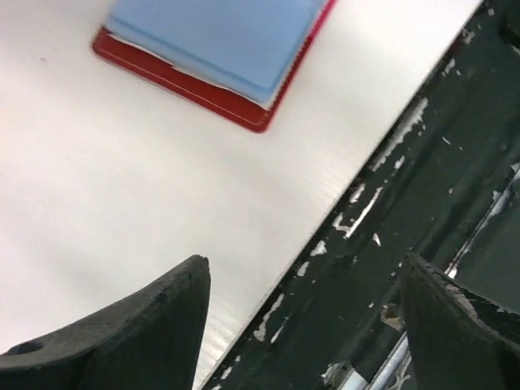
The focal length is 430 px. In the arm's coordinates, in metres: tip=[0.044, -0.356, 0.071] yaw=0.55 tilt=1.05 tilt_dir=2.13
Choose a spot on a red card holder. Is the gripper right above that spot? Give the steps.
Red card holder: pixel (214, 97)
Spot straight below the gripper: (307, 271)
Gap right in the image ≈ -0.048 m
Gap up in the image ≈ 0.089 m
Image right, in the arm's axes = (cos(yaw), sin(yaw)) = (cos(0.55), sin(0.55)) = (0.853, 0.523)
Image up, in the arm's axes = (-sin(yaw), cos(yaw)) = (-0.523, 0.853)
Move = gap right × image right + gap up × image up = -0.048 × (0.853, 0.523) + 0.089 × (-0.523, 0.853) = (-0.087, 0.051) m
Target = tip + move = (0.044, -0.356) + (-0.087, 0.051) = (-0.043, -0.305) m
Length of the move = √((-0.087)² + 0.051²) = 0.101 m
Lined up (within 0.02 m)? 0.101 ≥ 0.02, so no
